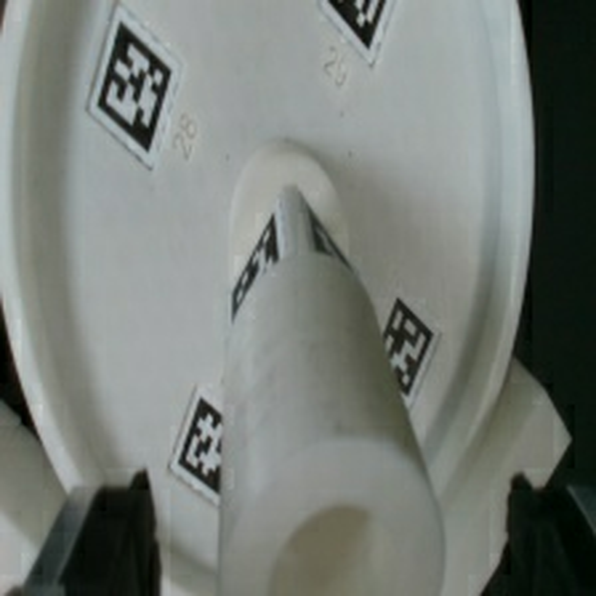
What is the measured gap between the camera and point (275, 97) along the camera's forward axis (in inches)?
6.34

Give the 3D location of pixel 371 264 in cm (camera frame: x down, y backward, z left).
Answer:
(-0.7, -17.8, -2.9)

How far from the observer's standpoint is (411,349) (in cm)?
18.7

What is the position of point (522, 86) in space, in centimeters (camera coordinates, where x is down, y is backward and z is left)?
(-4.4, -16.0, -8.4)

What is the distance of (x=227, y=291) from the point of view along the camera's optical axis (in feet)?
0.552

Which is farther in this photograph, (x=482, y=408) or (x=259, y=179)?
(x=482, y=408)

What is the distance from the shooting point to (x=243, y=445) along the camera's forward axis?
81 mm

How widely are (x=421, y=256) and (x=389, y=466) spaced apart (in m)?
0.116

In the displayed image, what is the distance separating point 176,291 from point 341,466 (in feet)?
0.361

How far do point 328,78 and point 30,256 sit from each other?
11.4 centimetres

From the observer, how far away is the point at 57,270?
0.154m

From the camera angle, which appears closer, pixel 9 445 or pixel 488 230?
pixel 9 445

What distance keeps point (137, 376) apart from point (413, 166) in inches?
4.81

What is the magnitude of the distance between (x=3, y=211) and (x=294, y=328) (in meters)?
0.112

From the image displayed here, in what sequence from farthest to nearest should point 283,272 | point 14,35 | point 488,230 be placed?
point 488,230 → point 14,35 → point 283,272

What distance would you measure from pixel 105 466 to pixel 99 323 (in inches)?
1.33

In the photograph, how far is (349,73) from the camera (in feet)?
0.541

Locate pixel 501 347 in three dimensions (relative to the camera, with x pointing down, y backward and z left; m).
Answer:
(0.013, -0.182, -0.086)

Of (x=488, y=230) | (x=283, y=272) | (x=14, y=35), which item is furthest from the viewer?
(x=488, y=230)

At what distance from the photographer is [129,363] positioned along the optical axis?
167mm

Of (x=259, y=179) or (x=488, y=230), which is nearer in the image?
(x=259, y=179)

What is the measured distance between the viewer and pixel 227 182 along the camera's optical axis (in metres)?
0.162

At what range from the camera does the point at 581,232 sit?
0.644 feet
